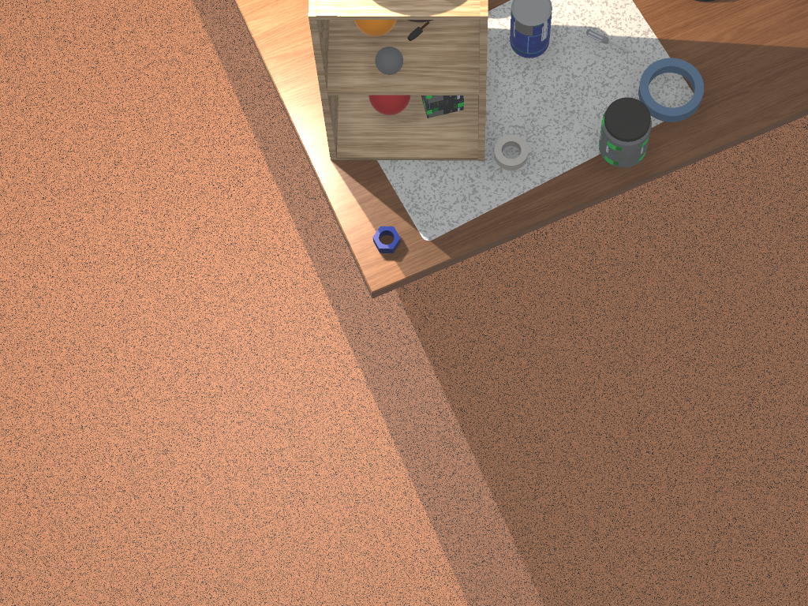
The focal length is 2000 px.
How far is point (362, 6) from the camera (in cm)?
281.0
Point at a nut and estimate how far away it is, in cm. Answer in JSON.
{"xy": [387, 232], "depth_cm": 321.3}
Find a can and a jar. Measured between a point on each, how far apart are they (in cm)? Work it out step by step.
Can: at (530, 27), depth ~ 321.7 cm
Jar: at (625, 132), depth ~ 314.9 cm
Offset in the image plane ~ 22.8 cm
Depth offset = 321.7 - 314.9 = 6.8 cm
Distance = sqrt(offset in the image plane**2 + depth offset**2) = sqrt(22.8**2 + 6.8**2) = 23.8 cm
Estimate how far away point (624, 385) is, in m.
4.065
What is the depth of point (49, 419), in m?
4.076
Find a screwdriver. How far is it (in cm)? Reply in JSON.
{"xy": [602, 38], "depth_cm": 331.9}
